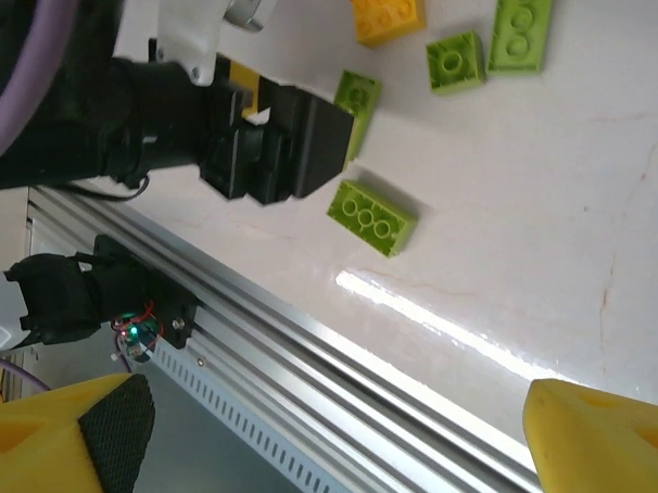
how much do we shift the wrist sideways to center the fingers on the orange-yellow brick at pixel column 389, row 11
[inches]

right by 1.5 inches

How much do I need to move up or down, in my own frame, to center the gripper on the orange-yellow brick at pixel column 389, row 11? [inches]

up by 3.3 inches

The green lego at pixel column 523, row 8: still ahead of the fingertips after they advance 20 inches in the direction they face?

no

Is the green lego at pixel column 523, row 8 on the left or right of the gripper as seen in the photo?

right

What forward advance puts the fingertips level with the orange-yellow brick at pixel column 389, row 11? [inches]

10.6 inches

